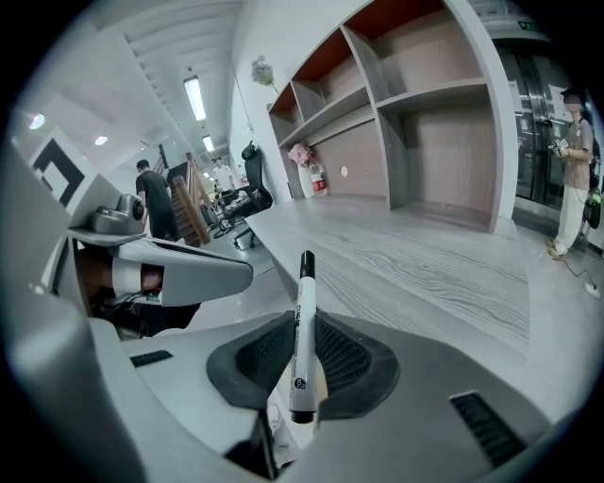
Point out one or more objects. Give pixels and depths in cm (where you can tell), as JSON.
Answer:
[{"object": "person", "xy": [570, 180]}, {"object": "white marker", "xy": [304, 341], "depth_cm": 9.7}]

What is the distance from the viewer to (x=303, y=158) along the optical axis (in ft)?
2.27

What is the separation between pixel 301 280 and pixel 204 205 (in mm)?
4085

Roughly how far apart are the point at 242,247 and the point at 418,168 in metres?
1.78

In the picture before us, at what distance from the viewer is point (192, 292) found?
7.7 cm

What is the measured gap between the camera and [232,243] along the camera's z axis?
1925mm

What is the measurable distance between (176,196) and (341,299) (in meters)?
3.33

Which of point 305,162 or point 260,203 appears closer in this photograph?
point 305,162

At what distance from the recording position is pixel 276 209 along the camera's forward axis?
2.504 feet

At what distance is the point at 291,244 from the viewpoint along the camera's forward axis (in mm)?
332

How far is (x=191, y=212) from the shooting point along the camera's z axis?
206.3cm

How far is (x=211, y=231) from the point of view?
9.569ft

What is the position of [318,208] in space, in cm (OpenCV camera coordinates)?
(5.6, -13.7, 56.0)

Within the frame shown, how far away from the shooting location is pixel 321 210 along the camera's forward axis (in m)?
0.51

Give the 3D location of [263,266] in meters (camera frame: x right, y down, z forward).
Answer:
(-0.345, 0.206, 1.171)

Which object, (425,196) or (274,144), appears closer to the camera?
(425,196)

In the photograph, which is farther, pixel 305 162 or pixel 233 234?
pixel 233 234

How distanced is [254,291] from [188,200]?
6.935 ft
